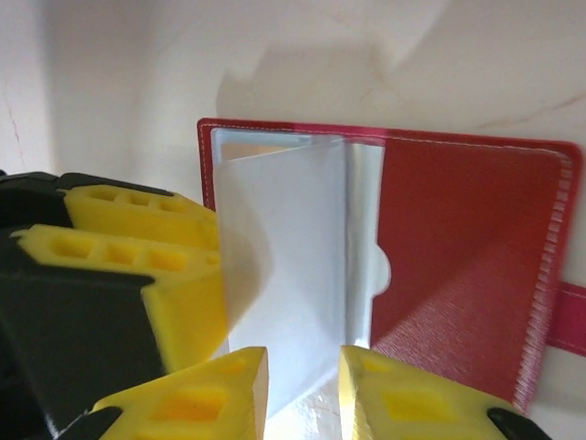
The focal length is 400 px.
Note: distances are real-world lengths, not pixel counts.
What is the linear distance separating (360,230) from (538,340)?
2.62 inches

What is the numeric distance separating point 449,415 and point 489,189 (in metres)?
0.073

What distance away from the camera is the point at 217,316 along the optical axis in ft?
0.369

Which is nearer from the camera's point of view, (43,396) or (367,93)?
(43,396)

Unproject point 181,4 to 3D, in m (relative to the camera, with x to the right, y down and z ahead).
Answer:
(-0.054, -0.104, 0.191)

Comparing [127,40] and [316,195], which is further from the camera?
[127,40]

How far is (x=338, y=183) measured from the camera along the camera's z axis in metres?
0.146

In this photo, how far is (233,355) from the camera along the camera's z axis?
84mm

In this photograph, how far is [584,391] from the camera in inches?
4.62

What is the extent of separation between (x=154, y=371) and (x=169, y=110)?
156 millimetres

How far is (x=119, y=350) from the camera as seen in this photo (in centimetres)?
9.8

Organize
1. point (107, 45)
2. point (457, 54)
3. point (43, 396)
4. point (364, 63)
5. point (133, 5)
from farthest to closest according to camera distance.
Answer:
point (107, 45) > point (133, 5) > point (364, 63) > point (457, 54) > point (43, 396)

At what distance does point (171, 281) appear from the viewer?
0.328 ft

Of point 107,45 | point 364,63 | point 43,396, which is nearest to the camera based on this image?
point 43,396

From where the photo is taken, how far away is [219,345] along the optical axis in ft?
0.377

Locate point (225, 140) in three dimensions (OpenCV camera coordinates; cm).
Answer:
(-3.0, -3.6, 17.8)

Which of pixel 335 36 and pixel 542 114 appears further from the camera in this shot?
pixel 335 36

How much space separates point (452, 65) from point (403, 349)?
0.100m

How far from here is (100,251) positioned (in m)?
0.104

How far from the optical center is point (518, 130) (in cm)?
11.2

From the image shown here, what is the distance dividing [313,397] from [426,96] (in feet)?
0.498

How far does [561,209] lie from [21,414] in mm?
159

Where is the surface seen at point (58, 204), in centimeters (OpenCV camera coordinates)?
(-7.7, -0.5, 12.9)
